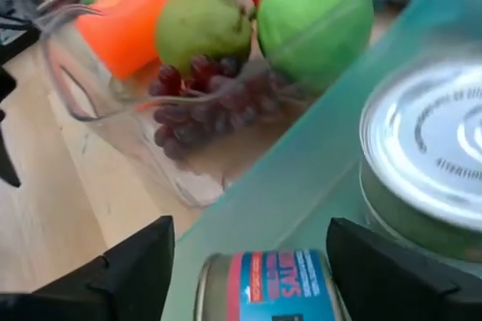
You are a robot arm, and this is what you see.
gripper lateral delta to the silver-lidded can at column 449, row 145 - right 65 millimetres
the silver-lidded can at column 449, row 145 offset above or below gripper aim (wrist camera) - up 29 millimetres
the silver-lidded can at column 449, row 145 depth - 102 millimetres
